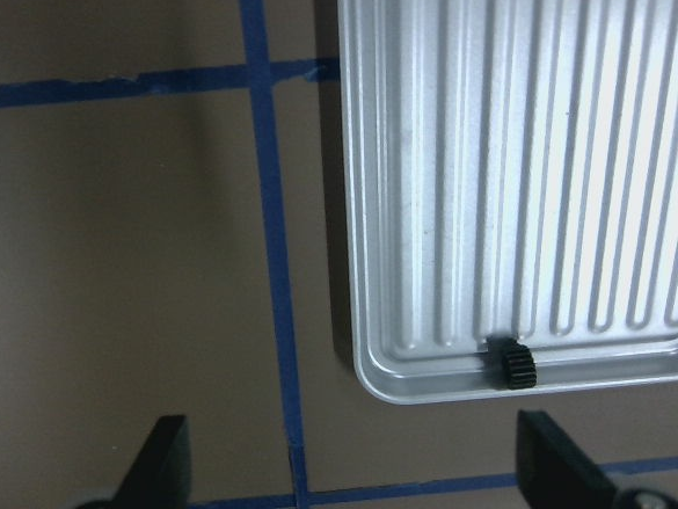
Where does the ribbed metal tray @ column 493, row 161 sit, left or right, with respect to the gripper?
It's right for the ribbed metal tray @ column 493, row 161.
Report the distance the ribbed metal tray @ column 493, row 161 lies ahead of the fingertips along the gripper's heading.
Close to 3.6 inches.
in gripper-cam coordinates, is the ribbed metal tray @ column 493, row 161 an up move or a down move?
Direction: up.
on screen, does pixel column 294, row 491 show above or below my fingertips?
In the 2D image, pixel column 294, row 491 is below the fingertips.
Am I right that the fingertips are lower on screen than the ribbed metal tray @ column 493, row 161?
Yes.
